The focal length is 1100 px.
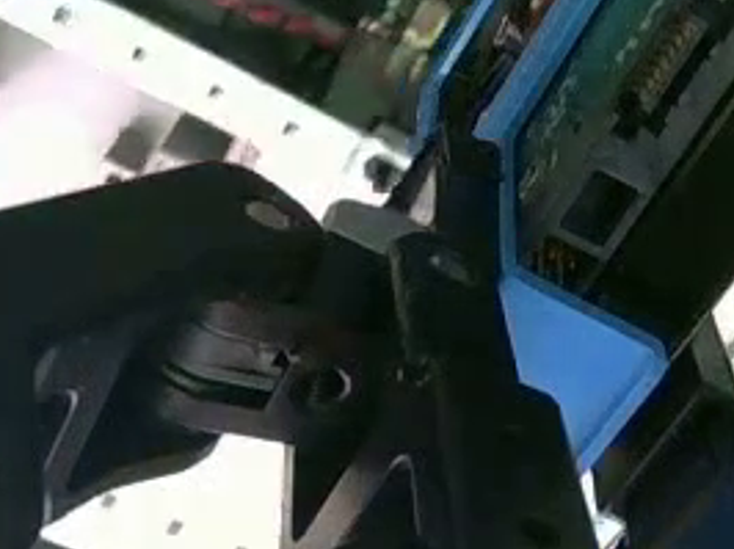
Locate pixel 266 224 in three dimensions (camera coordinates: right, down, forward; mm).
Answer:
(-9, -5, 108)

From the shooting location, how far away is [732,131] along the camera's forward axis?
0.389 feet

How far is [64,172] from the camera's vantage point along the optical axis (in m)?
0.52

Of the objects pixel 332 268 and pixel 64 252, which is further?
pixel 332 268

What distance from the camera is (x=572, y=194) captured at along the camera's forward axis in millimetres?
128

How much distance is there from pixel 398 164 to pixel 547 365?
0.629 feet

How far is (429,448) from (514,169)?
0.225 ft

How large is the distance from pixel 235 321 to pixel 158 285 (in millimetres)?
12

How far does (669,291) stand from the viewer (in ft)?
0.42

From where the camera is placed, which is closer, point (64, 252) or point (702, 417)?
point (64, 252)

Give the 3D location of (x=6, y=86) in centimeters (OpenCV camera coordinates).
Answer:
(-15.6, -8.2, 50.1)

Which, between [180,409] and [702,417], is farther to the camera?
[702,417]

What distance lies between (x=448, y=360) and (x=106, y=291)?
0.03m

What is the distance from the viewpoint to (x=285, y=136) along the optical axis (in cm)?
31.1

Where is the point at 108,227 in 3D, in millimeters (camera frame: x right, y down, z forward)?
(-22, -4, 98)

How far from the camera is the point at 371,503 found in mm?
95

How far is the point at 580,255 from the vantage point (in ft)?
0.42

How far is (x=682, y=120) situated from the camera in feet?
0.39

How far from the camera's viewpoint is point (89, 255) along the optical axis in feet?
0.31

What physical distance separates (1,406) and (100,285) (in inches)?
0.69

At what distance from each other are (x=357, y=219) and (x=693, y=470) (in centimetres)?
4.8
